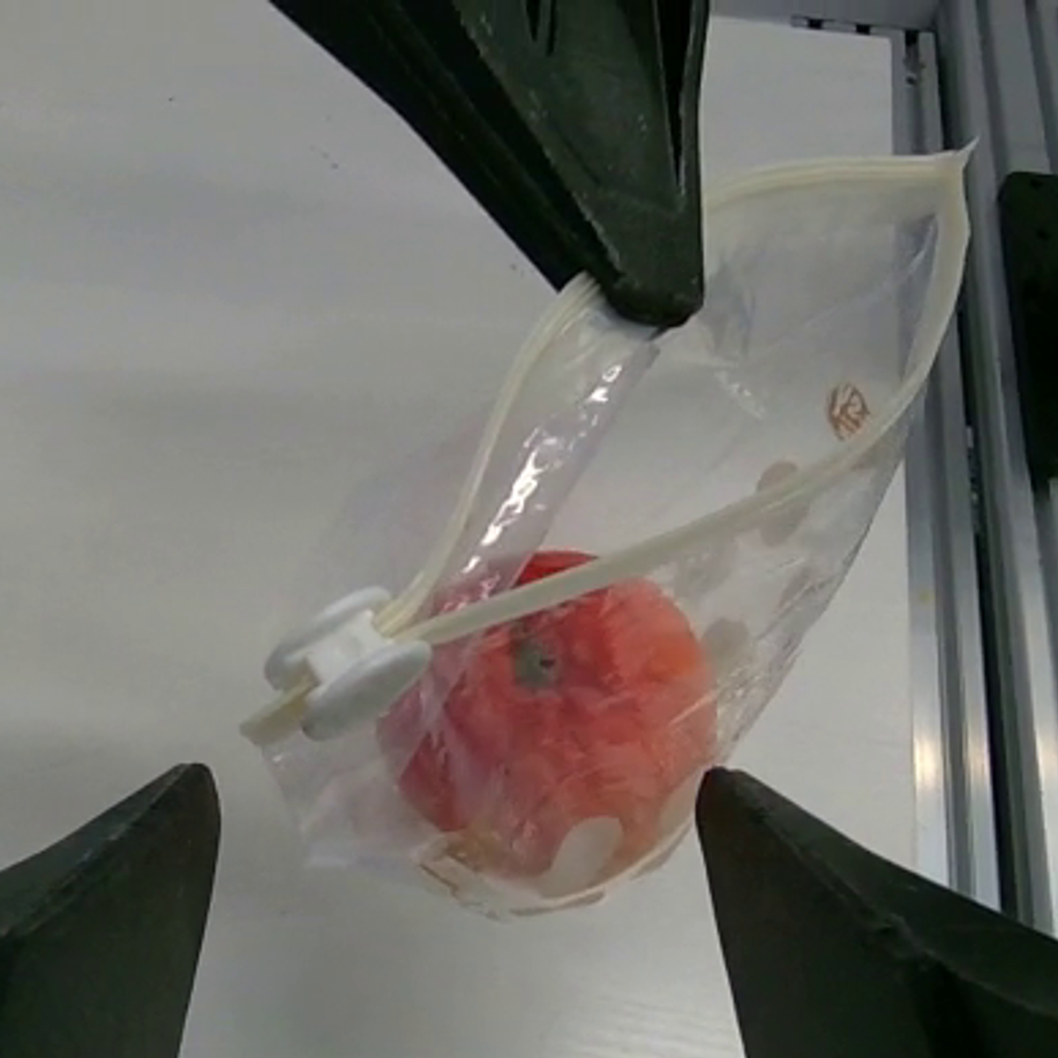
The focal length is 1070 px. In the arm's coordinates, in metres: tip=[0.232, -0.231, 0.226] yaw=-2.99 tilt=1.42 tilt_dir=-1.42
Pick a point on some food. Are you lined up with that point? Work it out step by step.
Food: pixel (552, 743)
Where the gripper would land, going straight down: (471, 907)
Gap right in the picture ≈ 0.014 m
Gap up in the picture ≈ 0.017 m
Picture right, in the arm's axes = (cos(yaw), sin(yaw)) = (cos(-2.99), sin(-2.99)) = (-0.989, -0.151)
Picture up, in the arm's axes = (-sin(yaw), cos(yaw)) = (0.151, -0.989)
Move = gap right × picture right + gap up × picture up = 0.014 × (-0.989, -0.151) + 0.017 × (0.151, -0.989) = (-0.011, -0.019) m
Target = tip + move = (0.232, -0.231) + (-0.011, -0.019) = (0.221, -0.250) m
Length of the move = √((-0.011)² + (-0.019)²) = 0.022 m
Lined up (within 0.02 m)? 0.022 ≥ 0.02, so no
